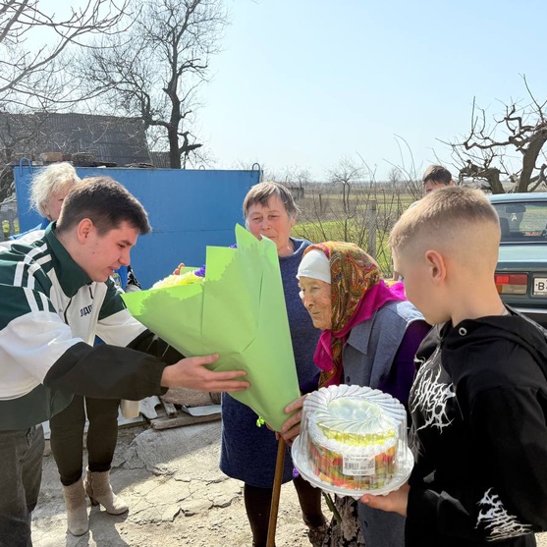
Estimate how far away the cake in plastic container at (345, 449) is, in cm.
131.1
